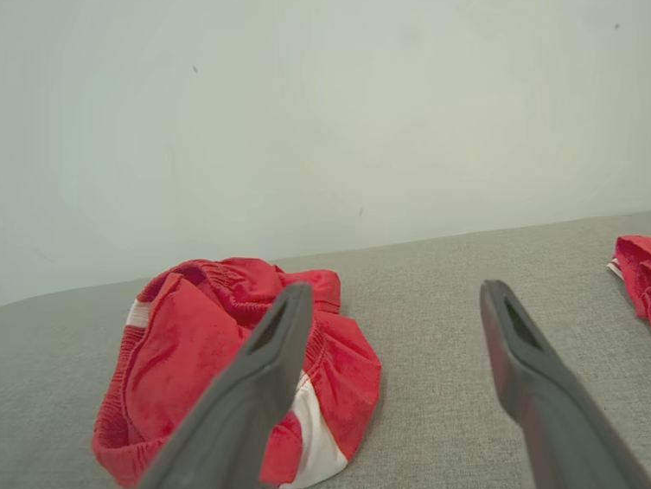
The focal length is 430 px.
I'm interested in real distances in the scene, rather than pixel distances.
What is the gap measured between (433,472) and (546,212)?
0.502 meters

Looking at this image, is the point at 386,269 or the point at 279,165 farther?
the point at 279,165

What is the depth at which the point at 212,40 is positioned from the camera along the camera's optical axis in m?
0.637

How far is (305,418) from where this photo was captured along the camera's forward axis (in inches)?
8.40

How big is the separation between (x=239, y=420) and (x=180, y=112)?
0.677 meters

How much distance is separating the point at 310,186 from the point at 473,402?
1.585ft

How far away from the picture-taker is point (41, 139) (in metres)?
0.762

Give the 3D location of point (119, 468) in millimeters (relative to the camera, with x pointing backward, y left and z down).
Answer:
(-232, 106, 116)

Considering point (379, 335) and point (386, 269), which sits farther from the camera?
point (386, 269)

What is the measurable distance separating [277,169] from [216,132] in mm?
99

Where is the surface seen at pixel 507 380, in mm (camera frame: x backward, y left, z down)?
(-80, -37, 28)

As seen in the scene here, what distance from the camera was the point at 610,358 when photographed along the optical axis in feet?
0.774

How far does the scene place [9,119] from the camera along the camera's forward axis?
764 mm

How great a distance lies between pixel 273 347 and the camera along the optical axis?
0.296 ft

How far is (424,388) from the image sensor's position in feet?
0.854

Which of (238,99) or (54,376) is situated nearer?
(54,376)

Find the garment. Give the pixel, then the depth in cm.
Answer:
(178, 354), 25.8 cm

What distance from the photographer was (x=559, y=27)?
512mm
